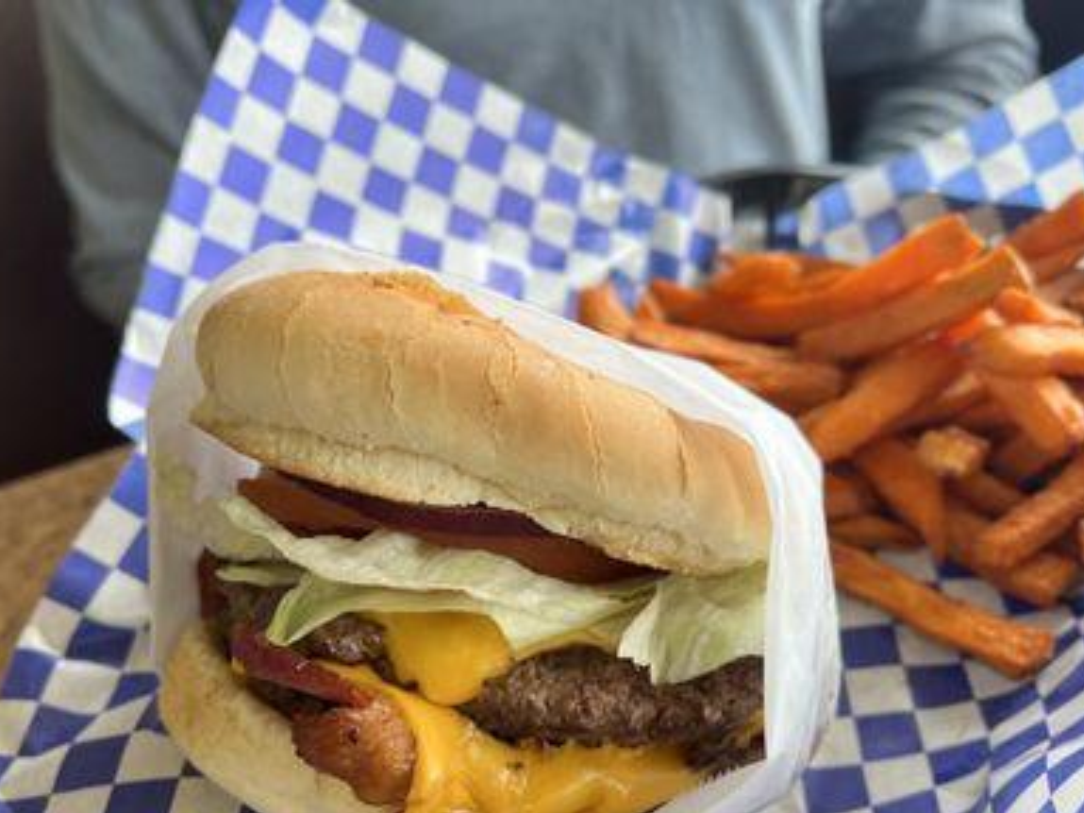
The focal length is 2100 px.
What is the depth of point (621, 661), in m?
0.399
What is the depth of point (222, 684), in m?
0.411
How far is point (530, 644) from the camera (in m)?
0.394
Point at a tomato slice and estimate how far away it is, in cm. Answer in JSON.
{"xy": [431, 528], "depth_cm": 39.3}
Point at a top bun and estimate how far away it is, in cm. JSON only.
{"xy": [471, 420], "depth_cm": 37.6}
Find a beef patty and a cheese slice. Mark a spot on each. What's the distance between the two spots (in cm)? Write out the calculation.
Beef patty: pixel (544, 689), depth ≈ 39.5 cm
Cheese slice: pixel (519, 774), depth ≈ 39.4 cm
Gap in the image plane ≈ 1.7 cm
Depth gap = 39.5 - 39.4 = 0.1 cm
Total distance = sqrt(gap in the image plane^2 + depth gap^2) = sqrt(1.7^2 + 0.1^2) = 1.7 cm
